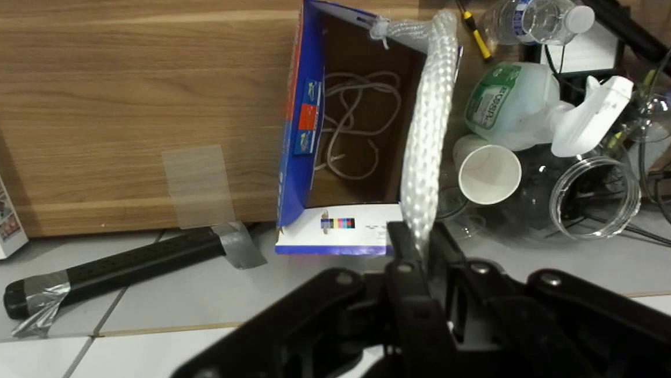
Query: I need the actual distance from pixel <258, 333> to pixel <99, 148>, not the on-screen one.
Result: 66.3 centimeters
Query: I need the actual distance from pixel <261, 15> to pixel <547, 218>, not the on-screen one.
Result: 51.8 centimeters
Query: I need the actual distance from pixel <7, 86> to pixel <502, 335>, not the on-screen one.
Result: 74.5 centimeters
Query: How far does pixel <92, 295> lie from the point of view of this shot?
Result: The depth is 56.8 centimeters.
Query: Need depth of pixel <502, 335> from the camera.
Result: Roughly 9.6 centimeters from the viewpoint.
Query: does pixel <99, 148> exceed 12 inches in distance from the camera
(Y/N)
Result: Y
